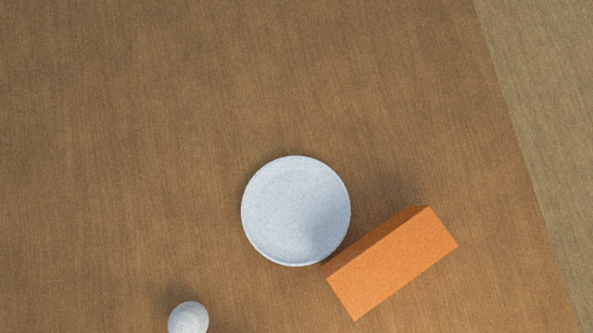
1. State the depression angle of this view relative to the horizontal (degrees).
81
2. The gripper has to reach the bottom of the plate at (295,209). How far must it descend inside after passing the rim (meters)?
0.01
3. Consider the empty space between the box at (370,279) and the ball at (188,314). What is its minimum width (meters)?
0.18
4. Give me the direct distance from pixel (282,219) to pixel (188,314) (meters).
0.19
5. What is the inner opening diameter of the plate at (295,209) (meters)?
0.16
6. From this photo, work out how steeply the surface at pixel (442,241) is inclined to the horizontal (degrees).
0
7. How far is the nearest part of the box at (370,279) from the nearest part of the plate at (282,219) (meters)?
0.01
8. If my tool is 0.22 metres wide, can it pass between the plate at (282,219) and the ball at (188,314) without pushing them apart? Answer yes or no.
no
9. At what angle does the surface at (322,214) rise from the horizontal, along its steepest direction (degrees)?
0
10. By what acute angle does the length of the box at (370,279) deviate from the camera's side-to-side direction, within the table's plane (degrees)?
34
